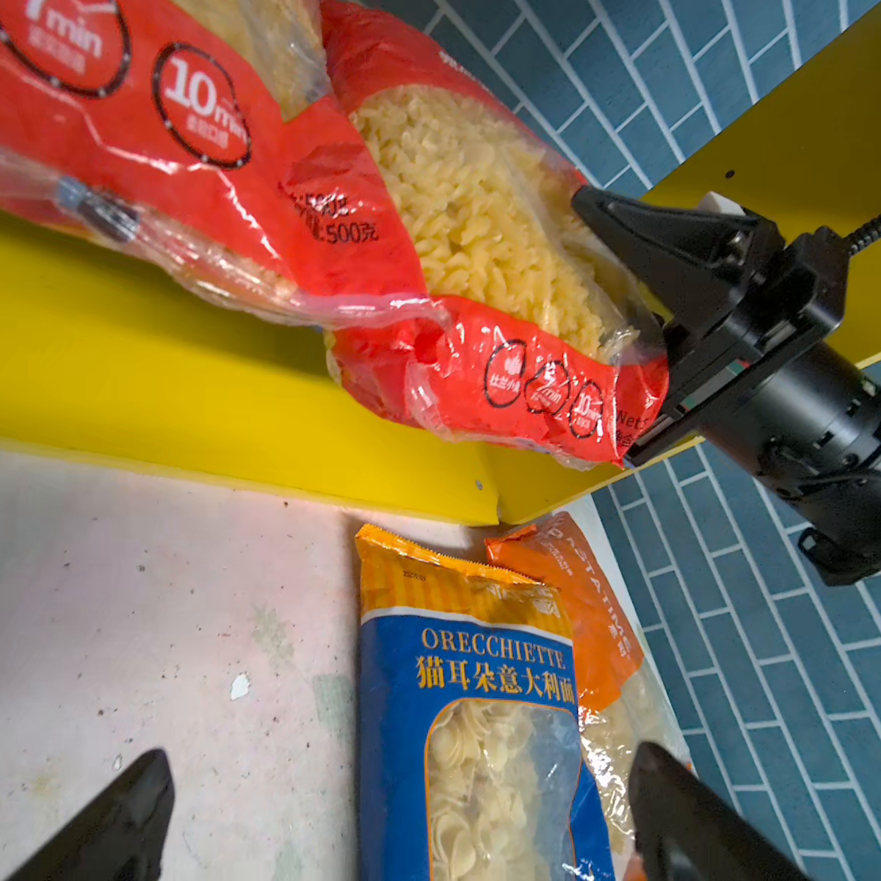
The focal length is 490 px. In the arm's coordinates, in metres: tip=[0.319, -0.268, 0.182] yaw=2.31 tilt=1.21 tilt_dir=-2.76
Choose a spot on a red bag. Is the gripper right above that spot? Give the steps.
Red bag: pixel (536, 371)
Spot straight below the gripper: (97, 809)
Offset right in the image ≈ 0.050 m
Offset up in the image ≈ 0.118 m
Image right, in the arm's axes = (cos(yaw), sin(yaw)) = (cos(2.31), sin(2.31)) = (-0.674, 0.739)
Image up, in the arm's axes = (-sin(yaw), cos(yaw)) = (-0.739, -0.674)
Move = offset right · image right + offset up · image up = 0.050 · (-0.674, 0.739) + 0.118 · (-0.739, -0.674) = (-0.121, -0.043) m
Target = tip + move = (0.319, -0.268) + (-0.121, -0.043) = (0.198, -0.311) m
Length of the move = √((-0.121)² + (-0.043)²) = 0.128 m
Lined up (within 0.02 m)? 0.128 ≥ 0.02, so no
